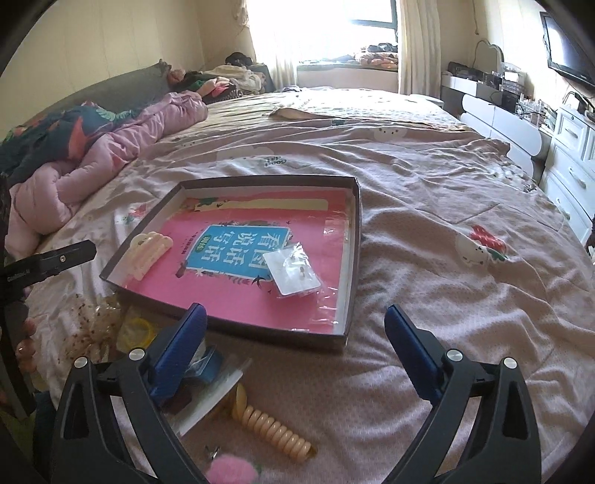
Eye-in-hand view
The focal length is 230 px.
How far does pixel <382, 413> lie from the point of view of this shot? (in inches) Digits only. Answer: 4.8
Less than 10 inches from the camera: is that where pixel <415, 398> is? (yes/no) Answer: Yes
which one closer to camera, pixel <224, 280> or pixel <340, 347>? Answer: pixel <340, 347>
